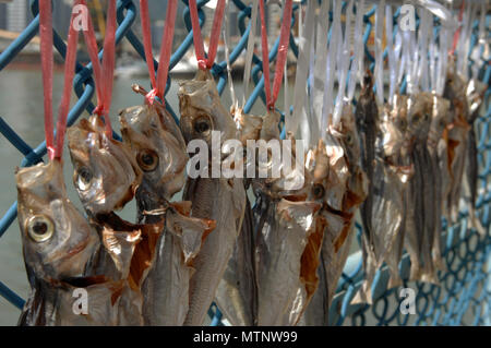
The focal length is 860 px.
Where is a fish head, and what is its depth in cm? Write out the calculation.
Pixel: (51, 225)
Opposite edges: (33, 166), (69, 277)
Span in the image = √((69 - 33)² + (277 - 166)²) = 117 px
Real span ≈ 6.0 cm
Depth = focal length × real span / span in the image = 860 × 6.0 / 117 = 44.1 cm
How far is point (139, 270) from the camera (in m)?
0.481
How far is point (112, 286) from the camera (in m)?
0.457
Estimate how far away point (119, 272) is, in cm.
46.8
